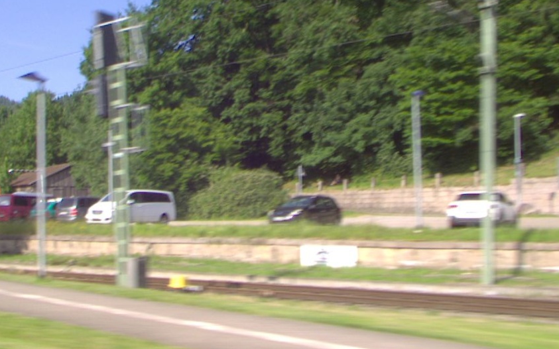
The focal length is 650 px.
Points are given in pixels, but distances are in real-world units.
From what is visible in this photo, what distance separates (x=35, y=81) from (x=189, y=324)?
26.1 ft

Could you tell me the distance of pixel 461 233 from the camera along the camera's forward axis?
867 inches

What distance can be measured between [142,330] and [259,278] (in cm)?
1214

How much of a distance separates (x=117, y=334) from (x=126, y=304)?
2.67 metres

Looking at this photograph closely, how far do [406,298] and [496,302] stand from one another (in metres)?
2.06

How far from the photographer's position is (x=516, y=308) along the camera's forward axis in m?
14.9

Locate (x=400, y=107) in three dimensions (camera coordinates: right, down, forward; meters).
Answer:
(9.23, -4.91, 52.41)

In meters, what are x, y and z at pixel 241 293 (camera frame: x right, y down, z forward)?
(-1.01, 2.95, 16.61)

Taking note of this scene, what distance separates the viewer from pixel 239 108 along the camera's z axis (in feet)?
205

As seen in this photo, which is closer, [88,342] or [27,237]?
[88,342]

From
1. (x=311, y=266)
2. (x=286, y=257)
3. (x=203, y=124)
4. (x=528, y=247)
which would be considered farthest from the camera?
(x=203, y=124)

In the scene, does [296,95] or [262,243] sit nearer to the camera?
[262,243]

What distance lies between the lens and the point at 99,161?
45234mm

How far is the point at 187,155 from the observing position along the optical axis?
50338 mm

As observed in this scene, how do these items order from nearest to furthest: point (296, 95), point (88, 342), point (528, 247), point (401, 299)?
point (88, 342) → point (401, 299) → point (528, 247) → point (296, 95)

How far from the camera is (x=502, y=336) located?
367 inches

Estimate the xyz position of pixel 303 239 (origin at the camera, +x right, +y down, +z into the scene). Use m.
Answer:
(0.84, 2.32, 24.20)

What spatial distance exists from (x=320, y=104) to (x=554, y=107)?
1782 cm

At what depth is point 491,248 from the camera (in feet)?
58.8

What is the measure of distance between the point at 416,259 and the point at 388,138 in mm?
31959

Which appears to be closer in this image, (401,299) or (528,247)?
(401,299)

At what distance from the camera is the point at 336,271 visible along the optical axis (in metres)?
22.3

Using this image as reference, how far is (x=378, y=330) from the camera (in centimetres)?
848
